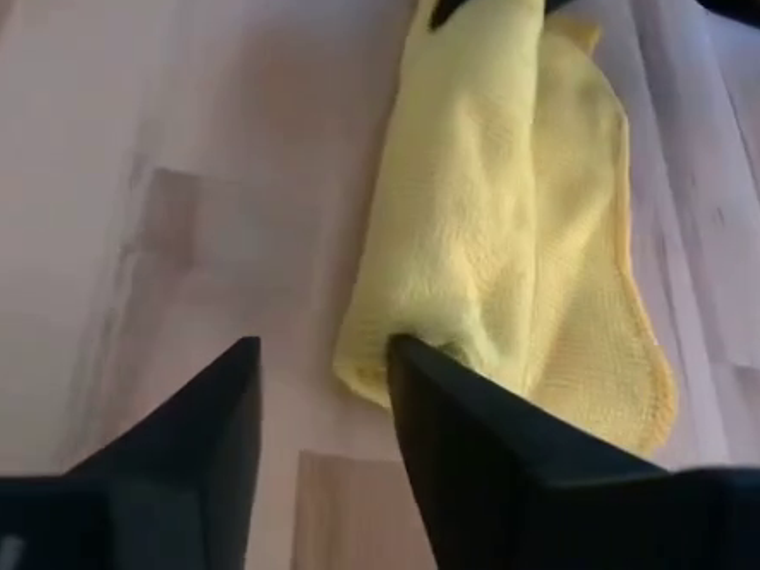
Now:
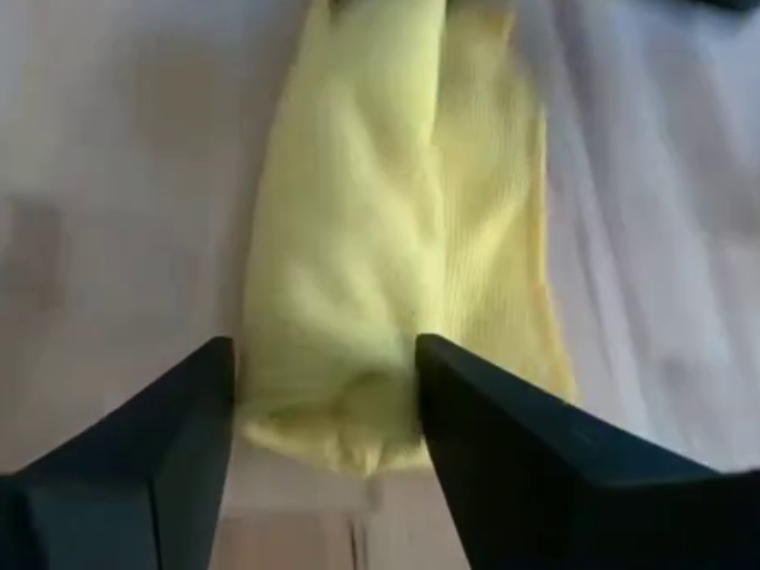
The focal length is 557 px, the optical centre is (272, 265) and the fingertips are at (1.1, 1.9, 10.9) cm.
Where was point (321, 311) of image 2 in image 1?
[419, 287]
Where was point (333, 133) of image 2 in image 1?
[441, 131]
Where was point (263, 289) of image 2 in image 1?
[373, 266]
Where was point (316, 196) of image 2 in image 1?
[425, 189]
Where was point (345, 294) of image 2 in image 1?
[441, 274]
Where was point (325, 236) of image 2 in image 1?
[430, 224]
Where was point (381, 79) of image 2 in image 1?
[485, 86]
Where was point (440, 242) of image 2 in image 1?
[533, 237]
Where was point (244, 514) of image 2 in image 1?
[351, 458]
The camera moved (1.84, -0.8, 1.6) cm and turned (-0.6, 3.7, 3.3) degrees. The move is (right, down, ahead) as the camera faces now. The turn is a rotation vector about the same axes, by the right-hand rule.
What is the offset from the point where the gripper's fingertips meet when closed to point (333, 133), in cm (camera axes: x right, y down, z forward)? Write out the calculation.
In image 1: (441, 131)
Lens distortion: small
With the camera's turn undone = (441, 131) rotated by (0.6, -3.7, -3.3) degrees = (395, 119)
Parallax in x = 395 - 333 = 62 px
Pixels from centre = 395 - 272 = 123 px
Depth = (focal length * move right - pixels from centre * move ahead) / parallax = (557 * 1.84 - 123 * 1.6) / 62 = (1024.88 - 196.8) / 62 = 828.08 / 62 = 13.4 cm
Right of the camera = (x - centre x) * depth / focal length = (333 - 272) * 13.4 / 557 = 1.5 cm
Down from the camera = (y - centre y) * depth / focal length = (133 - 265) * 13.4 / 557 = -3.2 cm
From the fingertips = (right, down, depth) - fingertips = (1.5, -3.2, 13.4) - (1.1, 1.9, 10.9) = (0.4, -5.1, 2.5) cm
Would the fingertips close on that exact spot? no
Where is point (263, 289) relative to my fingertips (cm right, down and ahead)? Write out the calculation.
In image 1: (373, 266)
Lens distortion: small
With the camera's turn undone = (373, 266) rotated by (0.6, -3.7, -3.3) degrees = (336, 255)
Parallax in x = 336 - 263 = 73 px
Pixels from centre = 336 - 272 = 64 px
Depth = (focal length * move right - pixels from centre * move ahead) / parallax = (557 * 1.84 - 64 * 1.6) / 73 = (1024.88 - 102.4) / 73 = 922.48 / 73 = 12.6 cm
Right of the camera = (x - centre x) * depth / focal length = (263 - 272) * 12.6 / 557 = -0.2 cm
Down from the camera = (y - centre y) * depth / focal length = (289 - 265) * 12.6 / 557 = 0.5 cm
From the fingertips = (right, down, depth) - fingertips = (-0.2, 0.5, 12.6) - (1.1, 1.9, 10.9) = (-1.3, -1.4, 1.7) cm
Would the fingertips close on that exact spot? no
